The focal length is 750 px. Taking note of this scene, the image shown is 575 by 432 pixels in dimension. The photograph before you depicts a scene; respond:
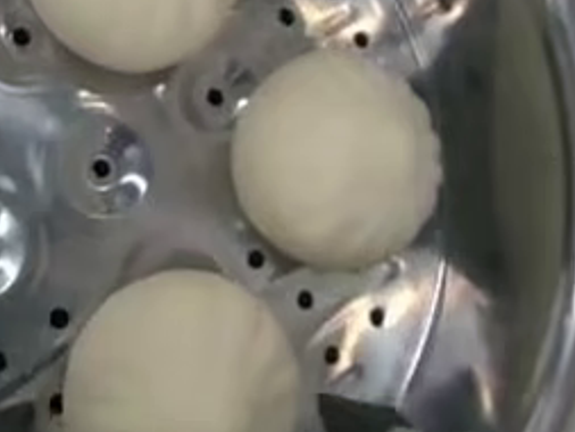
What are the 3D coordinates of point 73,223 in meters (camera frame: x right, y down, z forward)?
(-0.071, 0.003, 0.242)

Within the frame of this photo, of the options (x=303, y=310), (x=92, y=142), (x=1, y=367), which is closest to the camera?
(x=1, y=367)

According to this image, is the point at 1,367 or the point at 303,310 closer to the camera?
the point at 1,367

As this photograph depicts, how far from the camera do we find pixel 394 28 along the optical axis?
0.971ft

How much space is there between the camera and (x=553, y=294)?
0.251m

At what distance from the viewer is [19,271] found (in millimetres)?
232

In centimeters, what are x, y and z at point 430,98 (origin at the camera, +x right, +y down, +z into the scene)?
(5.1, -4.3, 29.1)

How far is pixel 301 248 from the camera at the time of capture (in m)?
0.250

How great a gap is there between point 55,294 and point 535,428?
15.1 centimetres

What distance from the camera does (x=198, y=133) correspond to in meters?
0.266

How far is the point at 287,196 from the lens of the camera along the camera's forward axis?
24.1 cm

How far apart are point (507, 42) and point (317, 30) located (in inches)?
2.63

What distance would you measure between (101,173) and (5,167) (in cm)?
3.3

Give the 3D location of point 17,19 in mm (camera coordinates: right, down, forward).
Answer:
(-90, -66, 241)

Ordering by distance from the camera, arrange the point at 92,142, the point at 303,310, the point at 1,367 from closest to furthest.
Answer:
the point at 1,367 < the point at 92,142 < the point at 303,310

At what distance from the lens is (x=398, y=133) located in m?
0.244

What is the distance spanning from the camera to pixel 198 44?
0.244 meters

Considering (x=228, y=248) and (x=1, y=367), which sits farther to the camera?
(x=228, y=248)

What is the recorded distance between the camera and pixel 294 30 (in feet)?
0.946

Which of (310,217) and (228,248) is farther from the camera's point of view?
(228,248)

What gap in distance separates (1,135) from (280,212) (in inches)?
3.72

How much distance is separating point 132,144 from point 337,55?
74 mm
